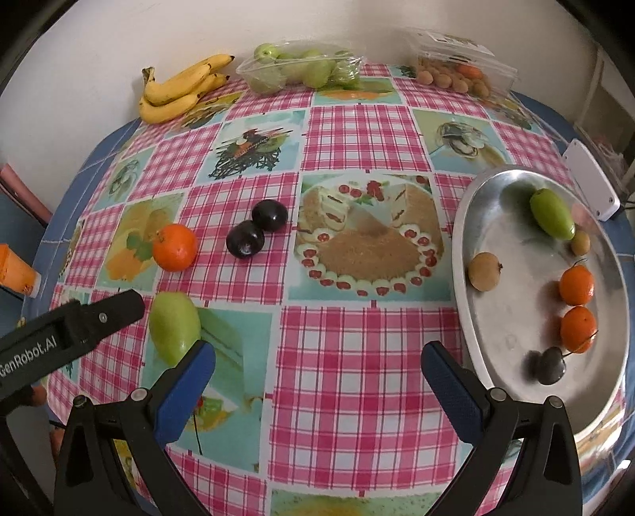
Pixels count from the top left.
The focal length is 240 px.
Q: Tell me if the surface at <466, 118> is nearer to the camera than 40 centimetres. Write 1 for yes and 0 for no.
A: 1
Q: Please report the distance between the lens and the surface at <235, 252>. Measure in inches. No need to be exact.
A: 7 inches from the camera.
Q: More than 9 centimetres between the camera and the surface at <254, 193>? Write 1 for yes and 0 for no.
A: 1
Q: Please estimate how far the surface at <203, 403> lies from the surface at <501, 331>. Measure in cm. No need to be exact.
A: They're about 21 centimetres apart.
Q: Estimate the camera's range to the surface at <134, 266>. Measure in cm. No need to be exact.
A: Maybe 20 centimetres.
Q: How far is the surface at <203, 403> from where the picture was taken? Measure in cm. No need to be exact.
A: Roughly 14 centimetres from the viewpoint.
